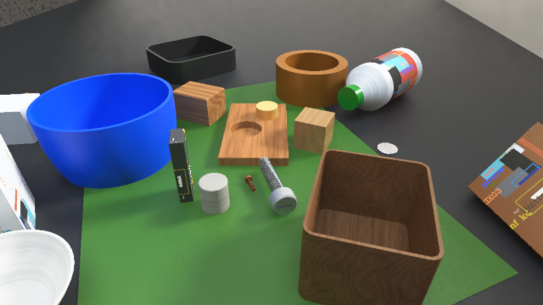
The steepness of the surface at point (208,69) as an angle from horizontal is 90 degrees.
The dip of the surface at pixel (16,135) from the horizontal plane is 90 degrees.
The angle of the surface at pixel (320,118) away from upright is 90 degrees.
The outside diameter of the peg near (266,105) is 2.7 cm.
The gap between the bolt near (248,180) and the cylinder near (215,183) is 2.3 cm.
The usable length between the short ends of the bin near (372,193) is 8.8 cm.
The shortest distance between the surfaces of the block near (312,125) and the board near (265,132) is 0.6 cm.
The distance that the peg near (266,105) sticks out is 1.3 cm.
